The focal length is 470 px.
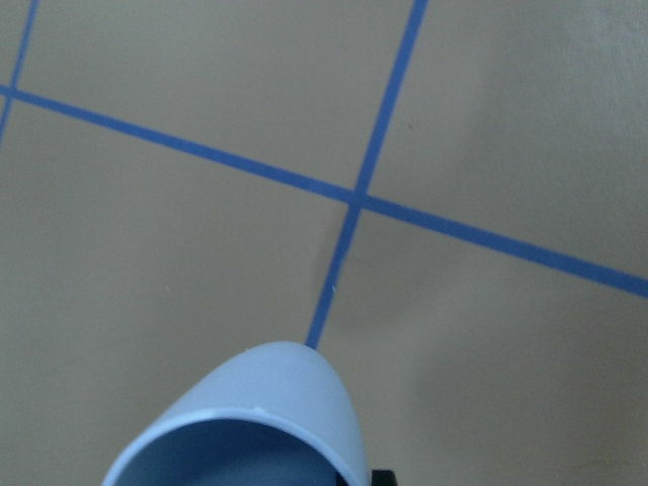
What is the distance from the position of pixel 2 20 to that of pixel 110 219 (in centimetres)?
25.3

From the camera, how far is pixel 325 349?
0.36 meters

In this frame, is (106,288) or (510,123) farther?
(106,288)

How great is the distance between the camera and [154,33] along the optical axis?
0.42 meters

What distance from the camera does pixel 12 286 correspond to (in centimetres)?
45.5

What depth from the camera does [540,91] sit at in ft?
1.08

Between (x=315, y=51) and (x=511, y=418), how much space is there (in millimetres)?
300

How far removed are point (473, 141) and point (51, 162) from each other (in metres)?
0.39

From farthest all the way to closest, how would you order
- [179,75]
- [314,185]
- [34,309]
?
[34,309] > [179,75] > [314,185]

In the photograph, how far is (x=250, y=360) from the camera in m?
0.16

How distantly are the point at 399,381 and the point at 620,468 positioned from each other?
0.14 meters

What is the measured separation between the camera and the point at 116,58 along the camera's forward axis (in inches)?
16.89

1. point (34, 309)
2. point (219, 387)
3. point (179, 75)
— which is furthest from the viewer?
point (34, 309)

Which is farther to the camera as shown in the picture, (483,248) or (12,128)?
(12,128)

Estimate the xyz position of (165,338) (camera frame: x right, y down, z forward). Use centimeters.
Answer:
(-13.1, 8.0, 38.5)

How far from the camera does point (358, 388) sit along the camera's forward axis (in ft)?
1.13

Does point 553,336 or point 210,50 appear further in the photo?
point 210,50

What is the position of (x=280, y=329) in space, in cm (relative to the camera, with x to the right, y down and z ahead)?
(-3.2, 6.6, 35.0)

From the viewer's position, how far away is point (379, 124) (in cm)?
34.5

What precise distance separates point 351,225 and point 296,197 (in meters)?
0.05

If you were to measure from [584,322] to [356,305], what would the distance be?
0.15m

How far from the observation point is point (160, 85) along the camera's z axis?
0.41 metres

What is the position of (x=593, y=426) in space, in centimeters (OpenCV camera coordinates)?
(16.6, 11.4, 28.6)
